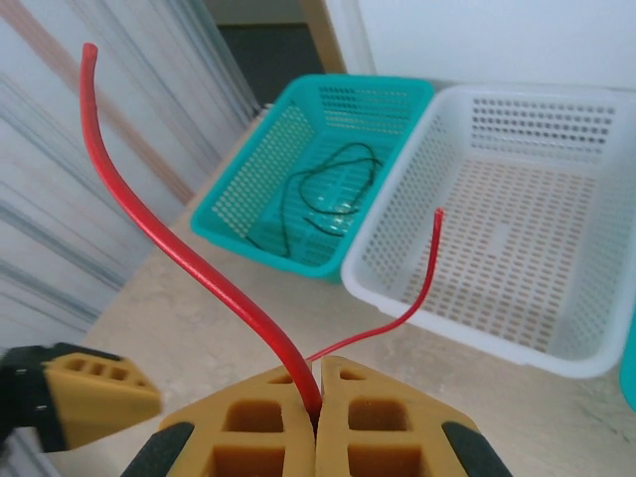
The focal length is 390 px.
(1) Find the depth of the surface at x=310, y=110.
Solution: Estimated at 71.9 centimeters.
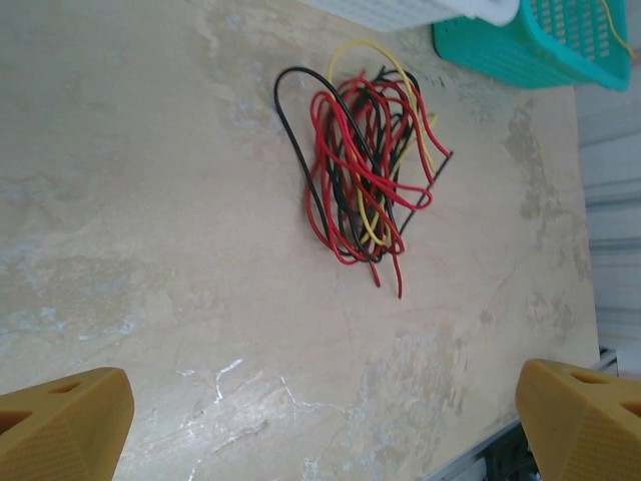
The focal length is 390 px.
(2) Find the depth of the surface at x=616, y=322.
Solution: Estimated at 65.0 centimeters.
